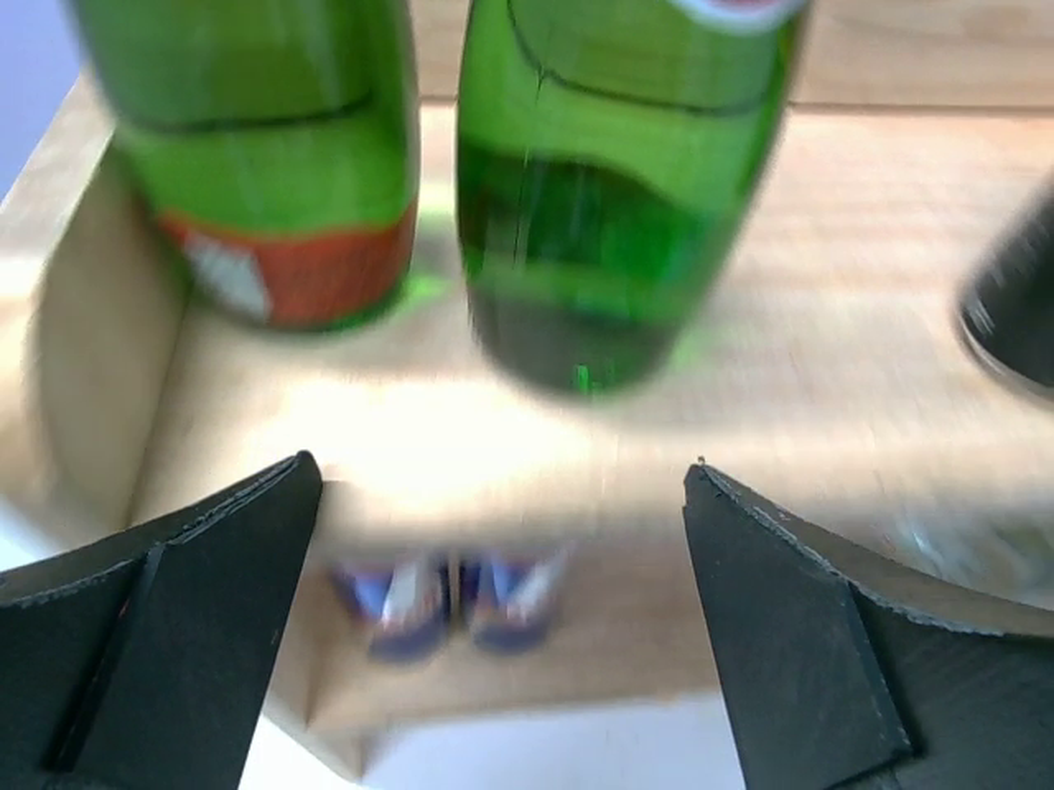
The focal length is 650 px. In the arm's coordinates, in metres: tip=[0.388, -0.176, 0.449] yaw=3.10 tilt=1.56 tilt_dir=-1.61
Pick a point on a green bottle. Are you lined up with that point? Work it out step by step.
Green bottle: pixel (618, 181)
Spot straight below the gripper: (495, 497)
Offset right in the picture ≈ 0.019 m
Offset up in the picture ≈ 0.035 m
Picture right, in the arm's axes = (cos(yaw), sin(yaw)) = (cos(3.10), sin(3.10)) = (-0.999, 0.042)
Picture up, in the arm's axes = (-sin(yaw), cos(yaw)) = (-0.042, -0.999)
Move = offset right * picture right + offset up * picture up = 0.019 * (-0.999, 0.042) + 0.035 * (-0.042, -0.999) = (-0.020, -0.034) m
Target = tip + move = (0.388, -0.176) + (-0.020, -0.034) = (0.368, -0.210) m
Distance to move = sqrt((-0.020)^2 + (-0.034)^2) = 0.039 m
Lined up (within 0.02 m)? 0.039 >= 0.02, so no
